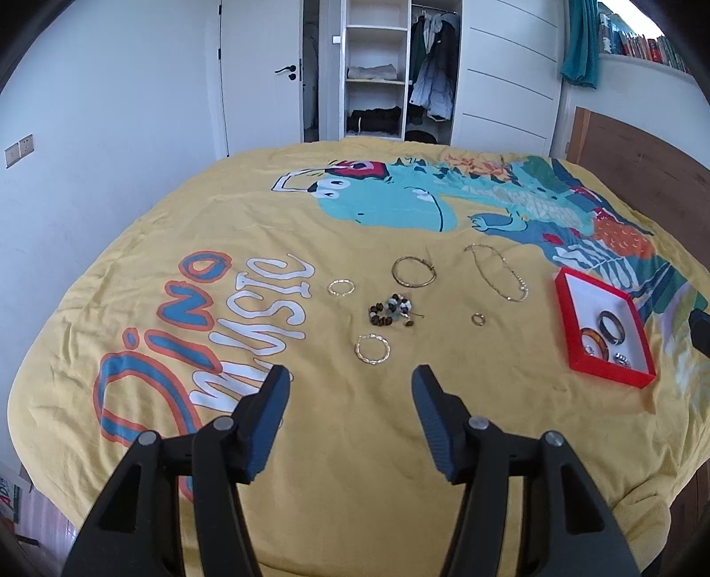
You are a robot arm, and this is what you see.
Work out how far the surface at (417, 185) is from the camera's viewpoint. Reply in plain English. It's about 70.4 centimetres away.
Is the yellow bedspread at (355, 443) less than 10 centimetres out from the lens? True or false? False
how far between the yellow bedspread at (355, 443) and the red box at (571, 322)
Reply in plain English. About 35.7 centimetres, straight-line.
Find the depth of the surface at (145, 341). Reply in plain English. Approximately 29.0 centimetres.
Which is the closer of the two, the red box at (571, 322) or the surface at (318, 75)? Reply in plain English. The red box at (571, 322) is closer.
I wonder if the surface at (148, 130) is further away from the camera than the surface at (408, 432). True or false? True
